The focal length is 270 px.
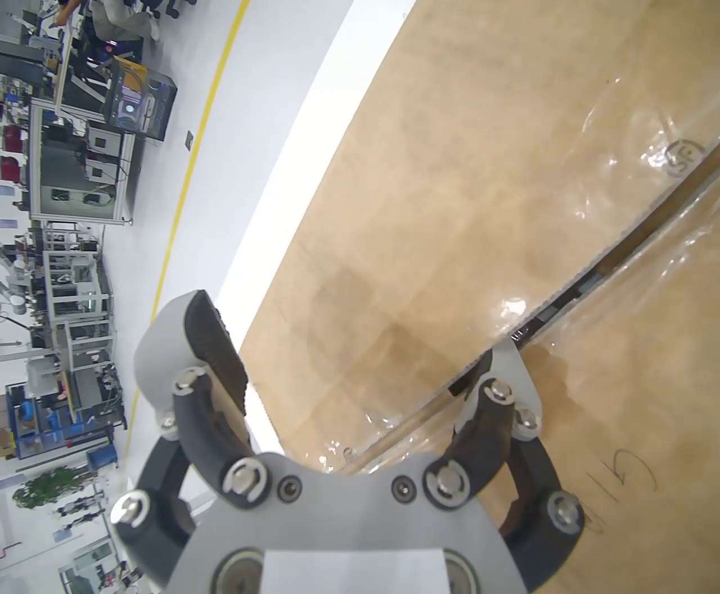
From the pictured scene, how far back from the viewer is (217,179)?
1.672 metres

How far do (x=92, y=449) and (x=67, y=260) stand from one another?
3.306 meters

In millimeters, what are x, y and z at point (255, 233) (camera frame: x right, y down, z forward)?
(-164, -114, 466)

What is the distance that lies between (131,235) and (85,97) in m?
1.359

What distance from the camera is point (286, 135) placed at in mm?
1275

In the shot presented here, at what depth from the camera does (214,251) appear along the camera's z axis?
177.1 centimetres

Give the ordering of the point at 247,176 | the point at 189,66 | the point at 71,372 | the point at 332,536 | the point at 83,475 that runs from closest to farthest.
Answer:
the point at 332,536 → the point at 247,176 → the point at 189,66 → the point at 71,372 → the point at 83,475

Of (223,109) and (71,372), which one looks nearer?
(223,109)

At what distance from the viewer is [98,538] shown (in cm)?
440.7

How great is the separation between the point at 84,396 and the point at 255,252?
5.322 meters

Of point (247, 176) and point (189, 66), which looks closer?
point (247, 176)

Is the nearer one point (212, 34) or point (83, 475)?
point (212, 34)

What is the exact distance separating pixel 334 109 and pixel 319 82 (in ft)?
0.166

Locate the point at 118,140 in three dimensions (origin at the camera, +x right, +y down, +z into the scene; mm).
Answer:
(-2069, -1414, 2243)

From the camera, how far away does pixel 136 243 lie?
2.760 metres

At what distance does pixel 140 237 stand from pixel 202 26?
1.949m

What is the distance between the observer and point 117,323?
367.4 centimetres

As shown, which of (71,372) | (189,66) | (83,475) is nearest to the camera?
(189,66)

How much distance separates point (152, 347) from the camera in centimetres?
8.6

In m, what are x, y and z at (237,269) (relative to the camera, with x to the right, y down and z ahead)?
(-0.216, -0.057, 0.514)

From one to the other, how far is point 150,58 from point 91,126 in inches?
32.36

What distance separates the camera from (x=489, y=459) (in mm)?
65

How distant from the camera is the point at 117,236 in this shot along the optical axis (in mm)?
3227
